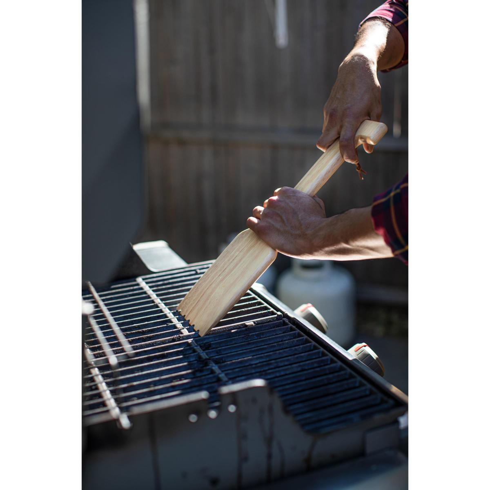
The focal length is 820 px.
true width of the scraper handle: 0.03 m.
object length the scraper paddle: 0.40 m.
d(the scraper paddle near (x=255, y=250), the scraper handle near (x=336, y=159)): 0.19 m.
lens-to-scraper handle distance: 1.25 m.
